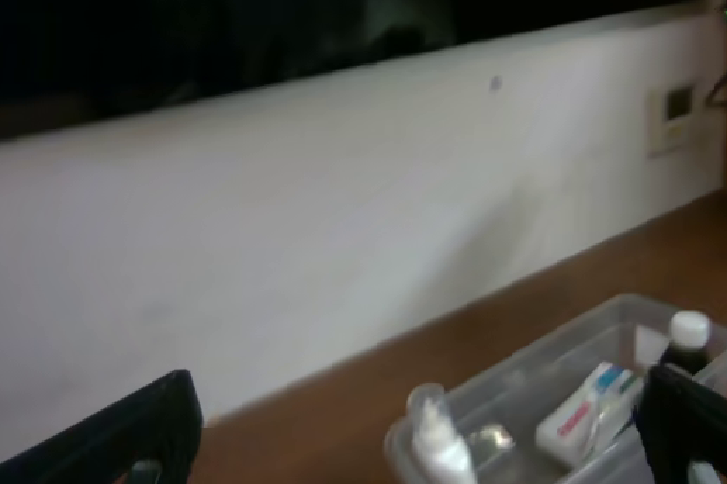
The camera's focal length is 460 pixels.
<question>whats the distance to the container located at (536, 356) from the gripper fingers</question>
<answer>Close to 0.39 m.</answer>
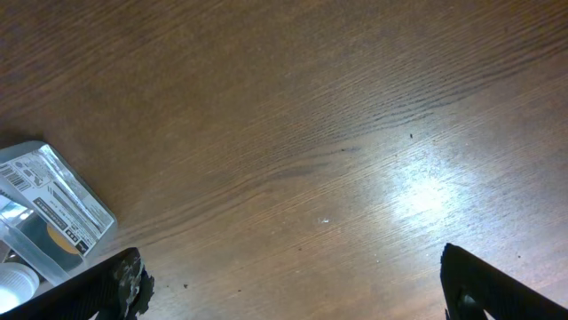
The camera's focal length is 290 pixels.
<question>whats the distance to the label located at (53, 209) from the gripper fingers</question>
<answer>Close to 0.22 m.</answer>
